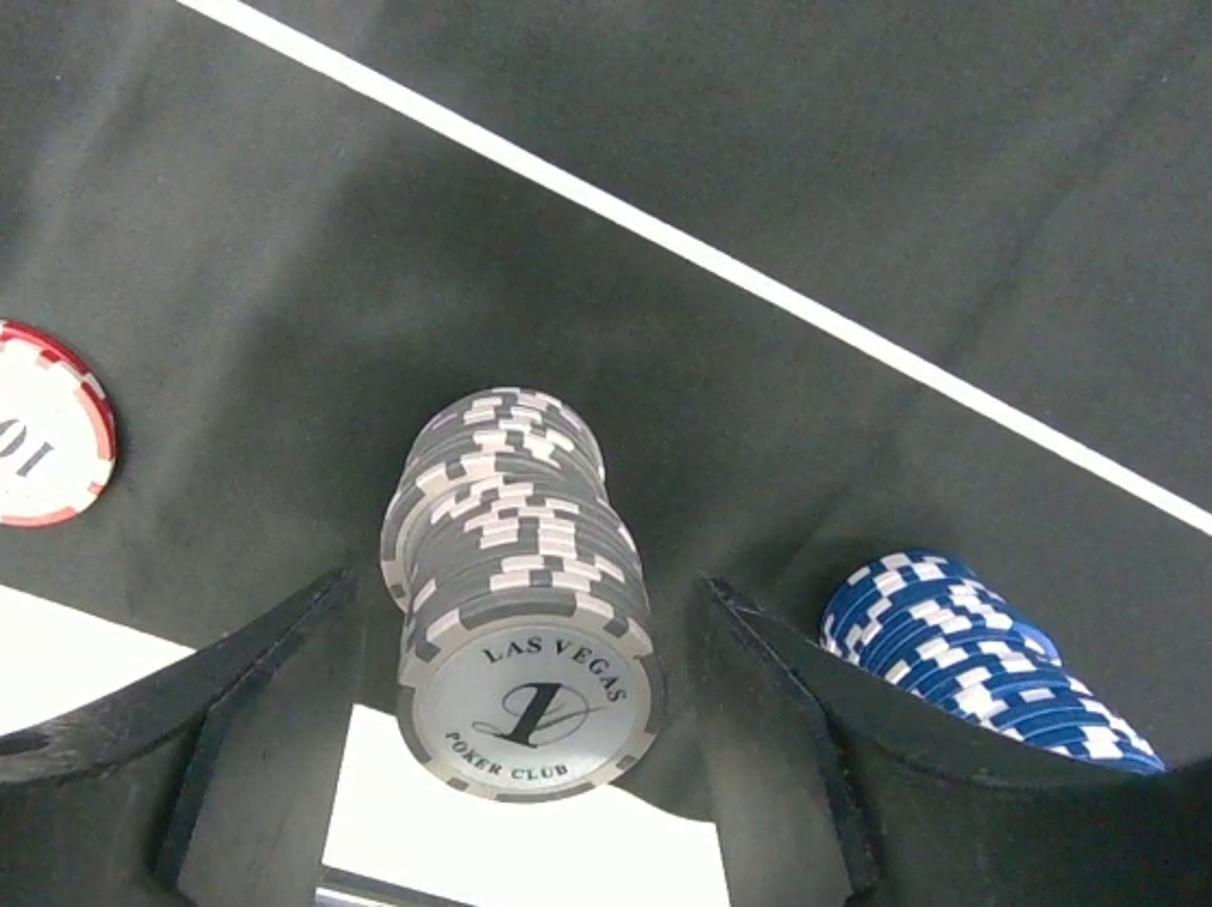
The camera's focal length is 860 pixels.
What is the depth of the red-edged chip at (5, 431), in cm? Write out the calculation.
True size: about 4.1 cm
Edges: (5, 322), (5, 523)
Size in the image = 523 - 322 = 201 px
Depth = focal length * true size / size in the image = 860 * 4.1 / 201 = 17.5 cm
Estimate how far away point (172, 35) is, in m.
0.140
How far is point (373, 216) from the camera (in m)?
0.156
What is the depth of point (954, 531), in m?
0.195
